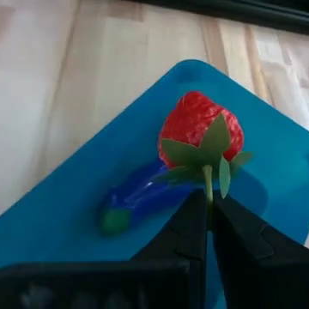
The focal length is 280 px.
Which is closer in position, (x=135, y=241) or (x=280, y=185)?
(x=135, y=241)

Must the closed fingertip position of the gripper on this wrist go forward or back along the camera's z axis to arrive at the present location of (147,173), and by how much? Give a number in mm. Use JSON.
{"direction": "forward", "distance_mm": 87}

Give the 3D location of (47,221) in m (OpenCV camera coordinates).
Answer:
(-0.066, 0.042, 0.184)

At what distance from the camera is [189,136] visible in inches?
4.30

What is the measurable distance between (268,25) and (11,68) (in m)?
0.298

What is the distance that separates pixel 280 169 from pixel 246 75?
0.441ft

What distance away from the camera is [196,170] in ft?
0.357

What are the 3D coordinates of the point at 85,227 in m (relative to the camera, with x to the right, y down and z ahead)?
(-0.044, 0.047, 0.188)

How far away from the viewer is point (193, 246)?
62 mm

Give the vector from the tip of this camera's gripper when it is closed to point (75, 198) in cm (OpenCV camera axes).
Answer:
(-7.4, 1.1, 8.3)

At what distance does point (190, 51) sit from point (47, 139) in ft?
0.568

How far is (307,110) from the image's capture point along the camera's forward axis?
284 millimetres

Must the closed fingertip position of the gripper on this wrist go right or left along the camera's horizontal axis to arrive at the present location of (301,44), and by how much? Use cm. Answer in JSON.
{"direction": "right", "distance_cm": 16.8}

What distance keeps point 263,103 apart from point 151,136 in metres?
0.086

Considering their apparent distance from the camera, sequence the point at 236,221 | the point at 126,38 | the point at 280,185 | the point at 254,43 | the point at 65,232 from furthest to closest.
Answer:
the point at 254,43 > the point at 126,38 > the point at 280,185 > the point at 65,232 > the point at 236,221

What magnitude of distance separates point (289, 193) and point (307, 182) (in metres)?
0.020

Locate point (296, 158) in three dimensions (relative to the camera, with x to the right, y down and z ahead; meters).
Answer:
(0.103, 0.003, 0.192)

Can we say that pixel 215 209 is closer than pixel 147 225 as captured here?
Yes

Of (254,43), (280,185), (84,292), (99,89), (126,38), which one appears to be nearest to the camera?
(84,292)

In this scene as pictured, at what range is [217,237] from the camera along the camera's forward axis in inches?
3.51

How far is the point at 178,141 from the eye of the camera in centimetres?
11.1

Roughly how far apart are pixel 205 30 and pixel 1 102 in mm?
225

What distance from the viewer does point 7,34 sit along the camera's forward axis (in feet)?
0.891

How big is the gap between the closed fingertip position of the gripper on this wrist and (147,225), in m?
0.097

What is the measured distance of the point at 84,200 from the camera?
0.192 metres

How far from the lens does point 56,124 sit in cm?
23.2

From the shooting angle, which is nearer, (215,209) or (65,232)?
(215,209)
